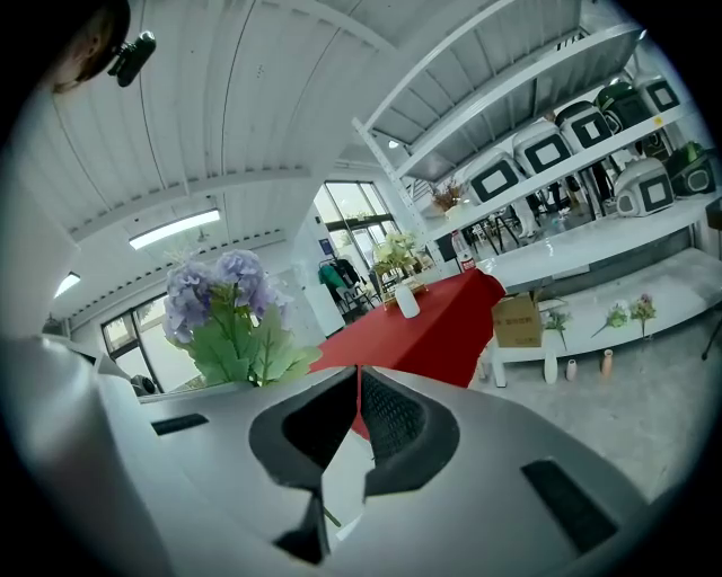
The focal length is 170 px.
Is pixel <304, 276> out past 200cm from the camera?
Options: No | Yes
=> Yes
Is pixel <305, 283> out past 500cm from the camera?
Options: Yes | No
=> No
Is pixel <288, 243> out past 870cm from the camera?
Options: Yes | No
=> No
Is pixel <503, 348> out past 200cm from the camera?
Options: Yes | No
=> No
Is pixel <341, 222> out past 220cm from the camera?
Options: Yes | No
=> Yes
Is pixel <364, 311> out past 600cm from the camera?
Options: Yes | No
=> No
